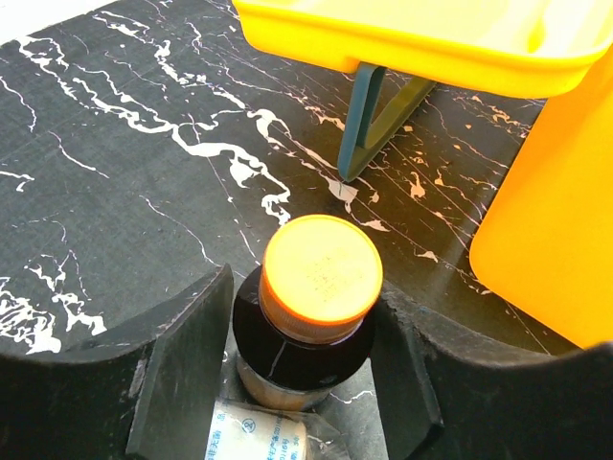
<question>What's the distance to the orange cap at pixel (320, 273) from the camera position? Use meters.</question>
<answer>0.086 meters.</answer>
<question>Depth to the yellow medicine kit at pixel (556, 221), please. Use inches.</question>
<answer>5.9 inches.</answer>
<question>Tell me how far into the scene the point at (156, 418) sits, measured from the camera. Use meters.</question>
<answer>0.078 meters.</answer>
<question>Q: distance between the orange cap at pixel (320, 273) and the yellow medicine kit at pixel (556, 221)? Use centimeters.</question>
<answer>11.9 centimeters.</answer>
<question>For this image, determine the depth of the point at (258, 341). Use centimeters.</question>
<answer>10.7 centimeters.</answer>
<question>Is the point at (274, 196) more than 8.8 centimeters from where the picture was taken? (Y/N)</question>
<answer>Y.</answer>
